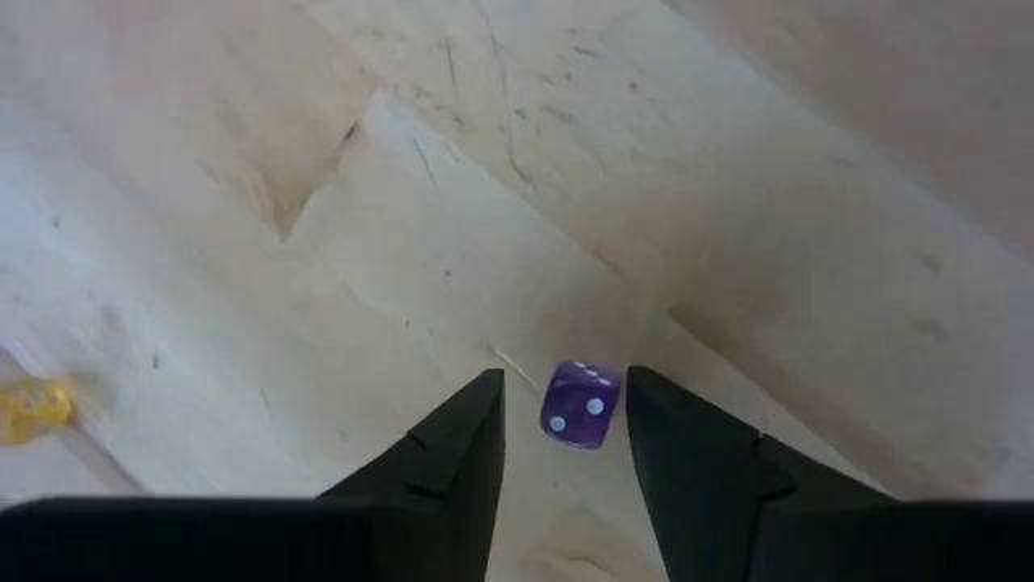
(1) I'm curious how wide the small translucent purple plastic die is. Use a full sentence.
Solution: A gripper closing on the small translucent purple plastic die needs an opening of about 1.3 cm.
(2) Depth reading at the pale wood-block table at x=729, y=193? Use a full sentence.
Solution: From the look of it, the pale wood-block table is 9.3 cm from the camera.
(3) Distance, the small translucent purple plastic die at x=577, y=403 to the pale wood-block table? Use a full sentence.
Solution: The distance of the small translucent purple plastic die from the pale wood-block table is about 4.7 cm.
